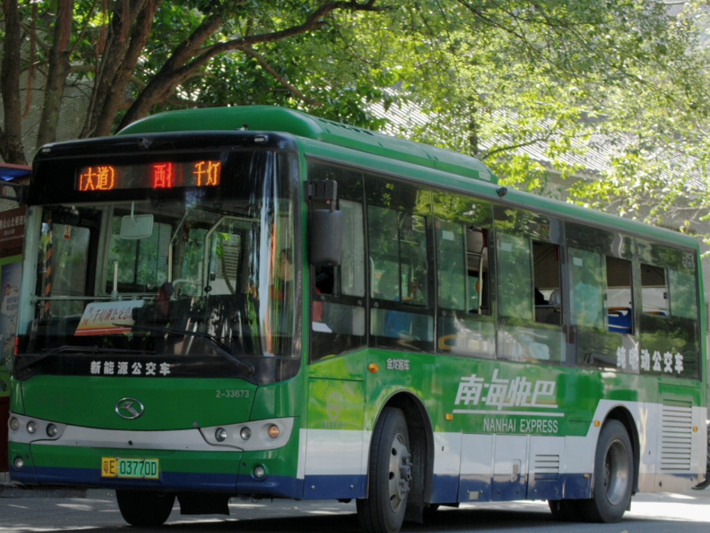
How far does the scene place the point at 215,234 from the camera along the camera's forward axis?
33.2 feet

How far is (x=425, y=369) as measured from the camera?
11.6 meters

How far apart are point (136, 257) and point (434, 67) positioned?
491 inches

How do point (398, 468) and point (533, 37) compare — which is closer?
point (398, 468)

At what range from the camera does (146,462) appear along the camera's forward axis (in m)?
10.1

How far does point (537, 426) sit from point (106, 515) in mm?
4388

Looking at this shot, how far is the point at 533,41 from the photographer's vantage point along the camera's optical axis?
20342mm

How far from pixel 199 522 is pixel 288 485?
311 cm

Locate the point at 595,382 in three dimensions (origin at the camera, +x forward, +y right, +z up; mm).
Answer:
(14429, 2536, -1227)

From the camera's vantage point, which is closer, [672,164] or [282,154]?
[282,154]

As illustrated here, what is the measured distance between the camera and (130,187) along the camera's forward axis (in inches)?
414

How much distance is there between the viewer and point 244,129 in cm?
1097

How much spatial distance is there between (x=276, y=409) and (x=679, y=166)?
2280cm

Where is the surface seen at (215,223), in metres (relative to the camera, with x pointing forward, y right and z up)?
(10.16, -1.05, 0.32)

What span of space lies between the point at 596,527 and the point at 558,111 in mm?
16286

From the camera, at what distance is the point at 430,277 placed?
38.6 feet

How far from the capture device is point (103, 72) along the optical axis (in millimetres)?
17678

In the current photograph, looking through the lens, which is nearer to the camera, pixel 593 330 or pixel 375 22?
pixel 593 330

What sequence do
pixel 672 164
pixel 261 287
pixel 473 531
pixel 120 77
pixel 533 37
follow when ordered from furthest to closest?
pixel 672 164, pixel 533 37, pixel 120 77, pixel 473 531, pixel 261 287

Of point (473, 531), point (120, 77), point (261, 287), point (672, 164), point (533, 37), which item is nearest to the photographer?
point (261, 287)

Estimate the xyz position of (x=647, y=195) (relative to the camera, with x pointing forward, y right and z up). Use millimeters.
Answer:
(34505, 7370, 1799)

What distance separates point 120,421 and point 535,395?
186 inches

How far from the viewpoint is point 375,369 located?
1094cm
